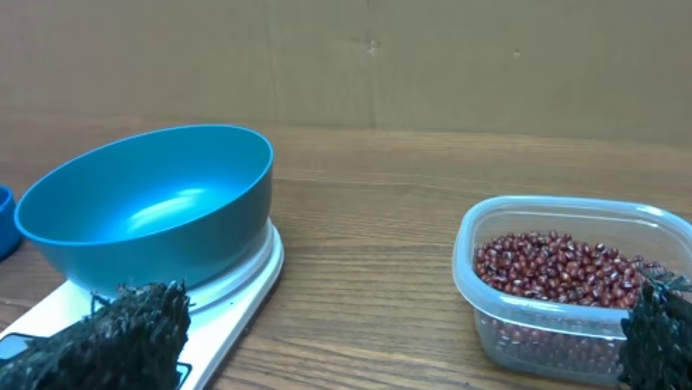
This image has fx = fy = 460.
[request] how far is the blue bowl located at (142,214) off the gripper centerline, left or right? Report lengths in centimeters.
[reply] That's 23.0 cm left.
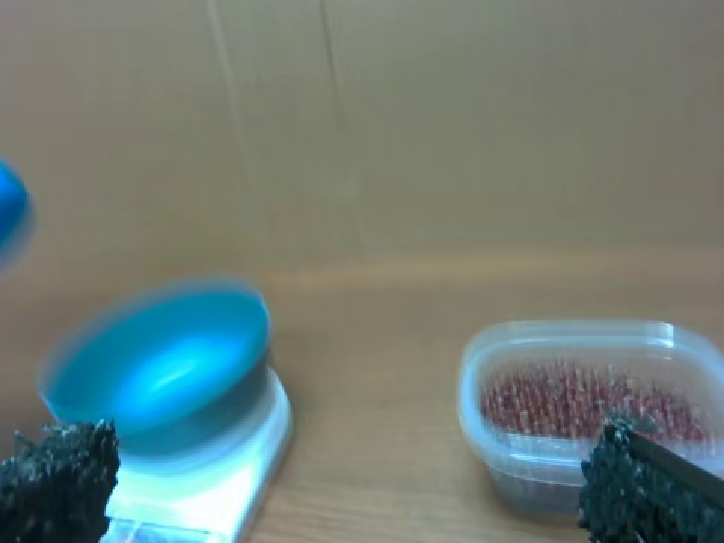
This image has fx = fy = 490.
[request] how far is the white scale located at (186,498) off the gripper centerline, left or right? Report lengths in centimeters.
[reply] That's 12.1 cm left.
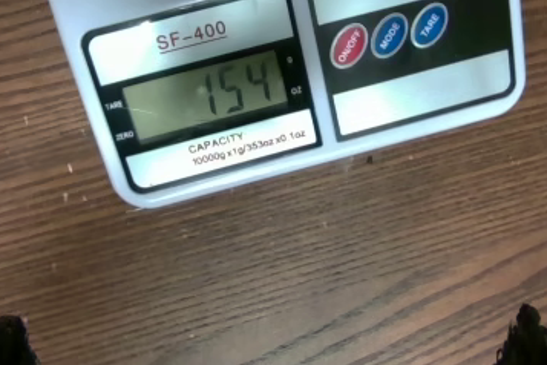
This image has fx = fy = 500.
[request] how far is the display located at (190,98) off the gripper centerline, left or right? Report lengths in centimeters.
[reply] That's 2.8 cm left.
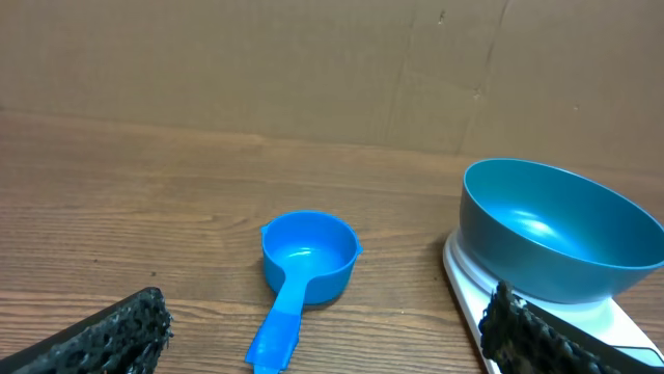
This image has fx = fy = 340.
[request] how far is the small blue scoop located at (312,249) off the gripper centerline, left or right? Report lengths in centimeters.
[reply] That's 2.1 cm left.
